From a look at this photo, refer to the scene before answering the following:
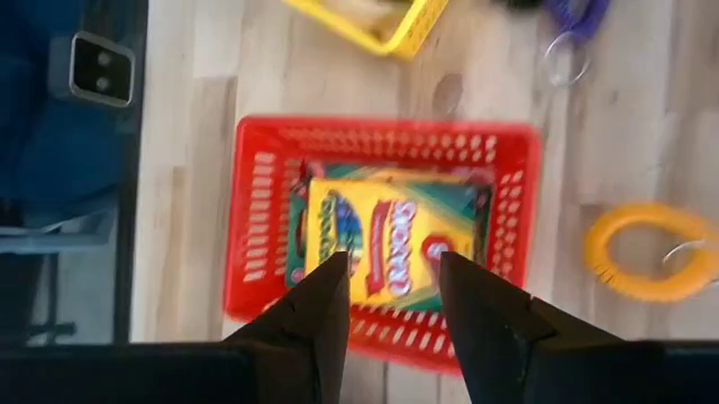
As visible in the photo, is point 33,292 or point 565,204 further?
point 33,292

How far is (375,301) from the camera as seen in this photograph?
0.205 metres

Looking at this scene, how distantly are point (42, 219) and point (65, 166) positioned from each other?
0.859ft

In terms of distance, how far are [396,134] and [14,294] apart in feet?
7.046

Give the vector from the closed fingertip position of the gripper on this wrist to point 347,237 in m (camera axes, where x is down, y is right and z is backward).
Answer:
(0.002, -0.021, -0.100)

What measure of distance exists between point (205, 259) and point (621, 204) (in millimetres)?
276

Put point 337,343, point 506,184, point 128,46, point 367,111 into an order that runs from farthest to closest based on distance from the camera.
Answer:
point 128,46 > point 367,111 > point 506,184 > point 337,343

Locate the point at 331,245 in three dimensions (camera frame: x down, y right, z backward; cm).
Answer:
(2.5, -2.0, -21.3)

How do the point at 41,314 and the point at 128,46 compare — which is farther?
the point at 41,314

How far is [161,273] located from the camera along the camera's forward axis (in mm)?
294

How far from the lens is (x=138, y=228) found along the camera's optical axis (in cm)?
30.2

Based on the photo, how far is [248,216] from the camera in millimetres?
207

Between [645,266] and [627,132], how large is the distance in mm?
70

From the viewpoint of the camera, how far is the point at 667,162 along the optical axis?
0.601ft

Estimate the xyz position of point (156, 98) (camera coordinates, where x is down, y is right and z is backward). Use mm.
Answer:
(-85, -171, -296)

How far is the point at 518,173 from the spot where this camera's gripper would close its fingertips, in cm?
8.5

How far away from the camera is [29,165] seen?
688mm

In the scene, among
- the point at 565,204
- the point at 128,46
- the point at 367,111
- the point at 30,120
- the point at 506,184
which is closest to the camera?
the point at 506,184

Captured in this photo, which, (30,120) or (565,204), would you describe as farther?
(30,120)

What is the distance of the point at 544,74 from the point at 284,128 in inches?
5.77

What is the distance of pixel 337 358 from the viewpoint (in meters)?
0.082

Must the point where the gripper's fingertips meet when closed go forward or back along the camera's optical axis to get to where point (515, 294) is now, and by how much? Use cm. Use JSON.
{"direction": "back", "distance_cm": 3.4}

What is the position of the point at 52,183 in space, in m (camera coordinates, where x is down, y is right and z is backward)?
(-0.038, -0.626, -0.719)

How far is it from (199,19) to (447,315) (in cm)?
29.4

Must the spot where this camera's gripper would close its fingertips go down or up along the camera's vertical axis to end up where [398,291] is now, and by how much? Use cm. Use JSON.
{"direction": "down", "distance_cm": 3.0}

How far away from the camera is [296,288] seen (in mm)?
80

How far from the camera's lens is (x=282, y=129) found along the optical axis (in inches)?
7.77
